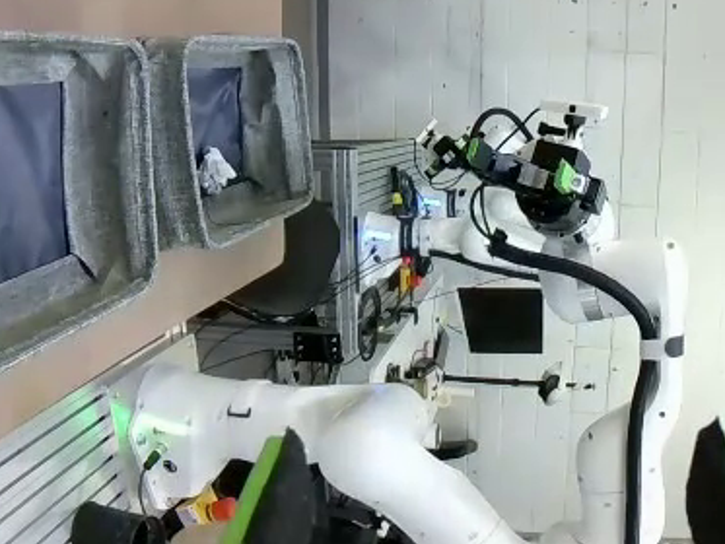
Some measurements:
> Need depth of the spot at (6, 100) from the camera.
0.5 metres
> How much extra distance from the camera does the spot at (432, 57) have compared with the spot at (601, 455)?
2.8 metres
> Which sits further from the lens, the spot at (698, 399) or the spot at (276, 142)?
The spot at (698, 399)
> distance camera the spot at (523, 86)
3.5 metres
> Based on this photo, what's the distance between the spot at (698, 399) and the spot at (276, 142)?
3.5 metres
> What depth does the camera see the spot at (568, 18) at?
3.4 metres
